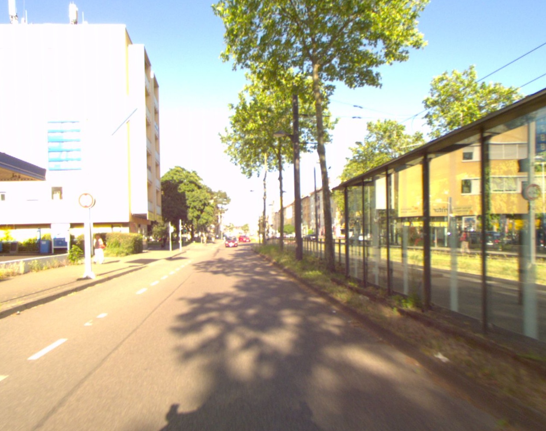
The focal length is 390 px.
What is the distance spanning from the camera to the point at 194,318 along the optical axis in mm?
7696

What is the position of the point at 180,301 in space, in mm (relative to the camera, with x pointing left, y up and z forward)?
(2435, -2218, 9775)

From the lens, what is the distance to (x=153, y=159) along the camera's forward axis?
39099 mm

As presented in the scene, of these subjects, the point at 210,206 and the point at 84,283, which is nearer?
the point at 84,283

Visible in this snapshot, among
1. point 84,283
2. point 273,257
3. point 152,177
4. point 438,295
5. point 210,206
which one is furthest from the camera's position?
point 210,206

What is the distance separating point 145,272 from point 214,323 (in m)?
12.2

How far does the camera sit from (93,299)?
10.3m

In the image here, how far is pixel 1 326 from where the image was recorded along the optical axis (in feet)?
23.5

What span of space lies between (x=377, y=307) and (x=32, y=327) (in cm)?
653

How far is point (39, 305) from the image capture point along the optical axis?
8.82 meters

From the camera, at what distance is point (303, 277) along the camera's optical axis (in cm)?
1254

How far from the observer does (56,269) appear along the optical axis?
1758 cm

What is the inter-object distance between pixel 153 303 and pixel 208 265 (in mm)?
12409

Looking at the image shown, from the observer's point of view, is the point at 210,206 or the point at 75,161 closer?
the point at 75,161

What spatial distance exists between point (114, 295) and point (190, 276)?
525cm

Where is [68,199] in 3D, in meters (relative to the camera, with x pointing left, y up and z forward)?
(18.09, 1.43, 32.83)

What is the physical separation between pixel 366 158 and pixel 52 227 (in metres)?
30.7

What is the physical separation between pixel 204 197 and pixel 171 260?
140ft

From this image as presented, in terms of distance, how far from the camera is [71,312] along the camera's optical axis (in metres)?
8.48

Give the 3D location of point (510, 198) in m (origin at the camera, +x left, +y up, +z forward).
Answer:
(-38.28, 2.50, 69.57)

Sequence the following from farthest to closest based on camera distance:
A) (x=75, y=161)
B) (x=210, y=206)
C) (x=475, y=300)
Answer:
(x=210, y=206) > (x=75, y=161) > (x=475, y=300)

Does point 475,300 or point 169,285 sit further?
point 169,285

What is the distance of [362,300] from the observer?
8.08m
